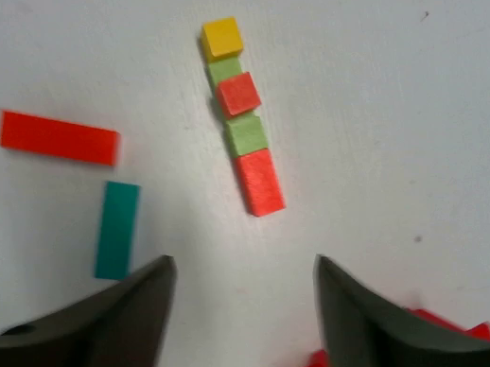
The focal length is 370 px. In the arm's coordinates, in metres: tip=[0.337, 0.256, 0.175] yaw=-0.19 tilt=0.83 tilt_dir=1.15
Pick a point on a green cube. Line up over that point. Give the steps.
Green cube: pixel (244, 129)
Going straight down, the gripper lands at: (204, 226)
Offset right in the picture ~ 0.028 m
Offset up in the picture ~ 0.077 m
Picture right, in the arm's axes = (cos(yaw), sin(yaw)) = (cos(-0.19), sin(-0.19)) = (0.982, -0.189)
Picture up, in the arm's axes = (-sin(yaw), cos(yaw)) = (0.189, 0.982)
Move = offset right * picture right + offset up * picture up = 0.028 * (0.982, -0.189) + 0.077 * (0.189, 0.982) = (0.042, 0.070) m
New position = tip + move = (0.337, 0.256) + (0.042, 0.070) = (0.379, 0.326) m
Length of the move = sqrt(0.042**2 + 0.070**2) = 0.082 m
Already lined up (within 0.02 m)? 0.082 >= 0.02, so no
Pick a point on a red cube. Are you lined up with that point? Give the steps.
Red cube: pixel (236, 91)
Going straight down, the gripper lands at: (204, 226)
Offset right in the picture ~ 0.019 m
Offset up in the picture ~ 0.101 m
Picture right, in the arm's axes = (cos(yaw), sin(yaw)) = (cos(-0.19), sin(-0.19)) = (0.982, -0.189)
Picture up, in the arm's axes = (-sin(yaw), cos(yaw)) = (0.189, 0.982)
Move = offset right * picture right + offset up * picture up = 0.019 * (0.982, -0.189) + 0.101 * (0.189, 0.982) = (0.038, 0.096) m
New position = tip + move = (0.337, 0.256) + (0.038, 0.096) = (0.375, 0.352) m
Length of the move = sqrt(0.038**2 + 0.096**2) = 0.103 m
Lined up (within 0.02 m)? 0.103 >= 0.02, so no
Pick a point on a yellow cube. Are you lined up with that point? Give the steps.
Yellow cube: pixel (220, 39)
Going straight down, the gripper lands at: (204, 226)
Offset right in the picture ~ 0.009 m
Offset up in the picture ~ 0.141 m
Picture right, in the arm's axes = (cos(yaw), sin(yaw)) = (cos(-0.19), sin(-0.19)) = (0.982, -0.189)
Picture up, in the arm's axes = (-sin(yaw), cos(yaw)) = (0.189, 0.982)
Move = offset right * picture right + offset up * picture up = 0.009 * (0.982, -0.189) + 0.141 * (0.189, 0.982) = (0.035, 0.137) m
New position = tip + move = (0.337, 0.256) + (0.035, 0.137) = (0.372, 0.393) m
Length of the move = sqrt(0.035**2 + 0.137**2) = 0.141 m
Lined up (within 0.02 m)? 0.141 >= 0.02, so no
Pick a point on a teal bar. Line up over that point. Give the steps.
Teal bar: pixel (120, 204)
Going straight down, the gripper lands at: (204, 226)
Offset right in the picture ~ -0.064 m
Offset up in the picture ~ 0.018 m
Picture right, in the arm's axes = (cos(yaw), sin(yaw)) = (cos(-0.19), sin(-0.19)) = (0.982, -0.189)
Picture up, in the arm's axes = (-sin(yaw), cos(yaw)) = (0.189, 0.982)
Move = offset right * picture right + offset up * picture up = -0.064 * (0.982, -0.189) + 0.018 * (0.189, 0.982) = (-0.059, 0.030) m
New position = tip + move = (0.337, 0.256) + (-0.059, 0.030) = (0.278, 0.286) m
Length of the move = sqrt((-0.059)**2 + 0.030**2) = 0.066 m
Already lined up (within 0.02 m)? 0.066 >= 0.02, so no
